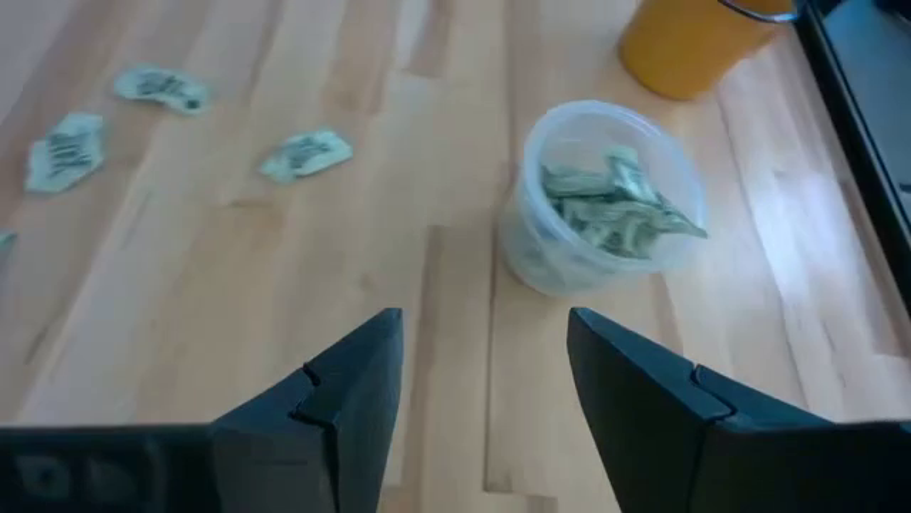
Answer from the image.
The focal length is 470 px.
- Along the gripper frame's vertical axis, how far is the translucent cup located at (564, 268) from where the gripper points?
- 0.041 meters down
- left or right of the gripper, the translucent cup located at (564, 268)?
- right
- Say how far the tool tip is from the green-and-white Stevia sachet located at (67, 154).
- 0.282 meters
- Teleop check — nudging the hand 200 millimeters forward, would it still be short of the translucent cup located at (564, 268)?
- nope
